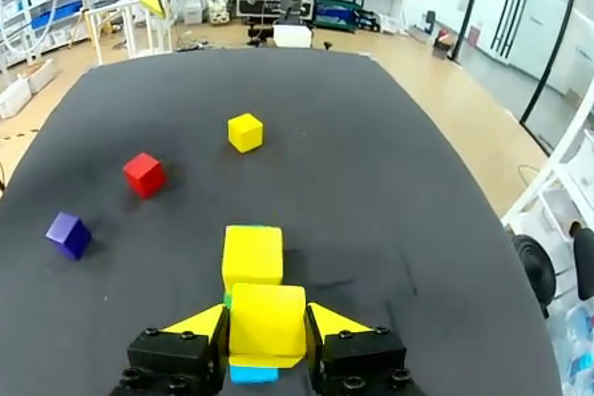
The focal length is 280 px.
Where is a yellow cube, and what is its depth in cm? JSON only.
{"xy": [243, 128], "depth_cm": 30.8}
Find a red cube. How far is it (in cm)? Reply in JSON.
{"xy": [142, 172], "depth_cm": 25.5}
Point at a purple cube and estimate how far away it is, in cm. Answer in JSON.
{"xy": [69, 234], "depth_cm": 20.4}
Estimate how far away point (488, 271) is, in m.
0.235
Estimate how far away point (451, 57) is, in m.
3.087
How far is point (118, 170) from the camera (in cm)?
29.4
